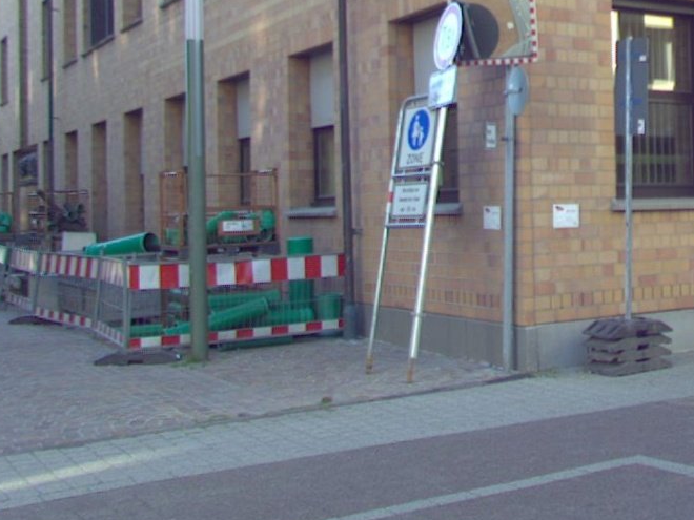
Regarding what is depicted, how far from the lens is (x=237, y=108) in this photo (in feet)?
56.5

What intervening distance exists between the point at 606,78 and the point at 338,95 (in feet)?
13.4

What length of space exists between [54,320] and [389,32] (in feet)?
21.0

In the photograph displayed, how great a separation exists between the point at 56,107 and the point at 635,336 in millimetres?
22359

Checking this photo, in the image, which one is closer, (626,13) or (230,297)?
(626,13)

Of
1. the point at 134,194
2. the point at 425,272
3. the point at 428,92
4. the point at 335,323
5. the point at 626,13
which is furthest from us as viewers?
the point at 134,194

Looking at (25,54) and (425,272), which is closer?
(425,272)

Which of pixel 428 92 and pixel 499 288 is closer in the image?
pixel 499 288

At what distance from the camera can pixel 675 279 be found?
1013cm

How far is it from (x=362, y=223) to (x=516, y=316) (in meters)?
3.34

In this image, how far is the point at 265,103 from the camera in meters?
15.1

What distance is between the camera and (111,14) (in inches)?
911

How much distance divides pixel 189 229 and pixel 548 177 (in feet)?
16.0

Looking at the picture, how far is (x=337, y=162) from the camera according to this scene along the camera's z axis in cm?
1298

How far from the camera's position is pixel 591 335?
30.6 ft

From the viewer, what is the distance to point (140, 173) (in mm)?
22566

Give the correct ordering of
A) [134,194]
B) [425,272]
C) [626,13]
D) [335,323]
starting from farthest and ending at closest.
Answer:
[134,194]
[335,323]
[626,13]
[425,272]

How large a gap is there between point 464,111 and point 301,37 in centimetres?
436

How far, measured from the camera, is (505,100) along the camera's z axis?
9540 millimetres

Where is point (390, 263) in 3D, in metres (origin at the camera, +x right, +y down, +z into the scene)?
(0.50, 0.03, 11.84)

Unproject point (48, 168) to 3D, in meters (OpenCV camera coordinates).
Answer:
(-7.46, -2.33, 28.62)

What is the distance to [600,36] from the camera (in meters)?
9.66

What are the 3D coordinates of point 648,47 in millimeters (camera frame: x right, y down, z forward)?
(2711, -1861, 9102)
